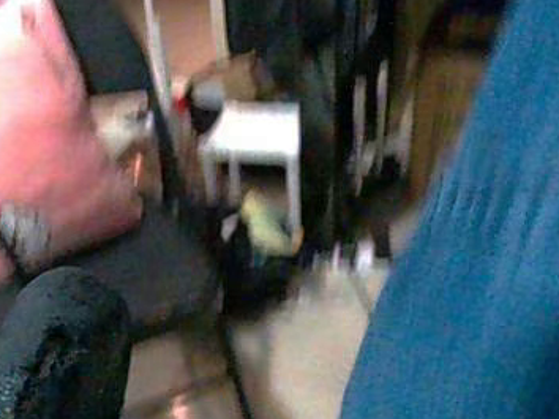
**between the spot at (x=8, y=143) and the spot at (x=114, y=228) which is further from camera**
The farther one is the spot at (x=114, y=228).

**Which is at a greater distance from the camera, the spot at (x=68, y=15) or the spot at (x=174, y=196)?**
The more distant is the spot at (x=174, y=196).

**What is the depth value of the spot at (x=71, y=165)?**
Maybe 94.9 cm.

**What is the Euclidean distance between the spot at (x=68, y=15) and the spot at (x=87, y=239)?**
roughly 34.6 cm

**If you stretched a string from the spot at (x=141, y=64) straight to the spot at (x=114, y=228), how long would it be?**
Somewhere around 27.3 cm.

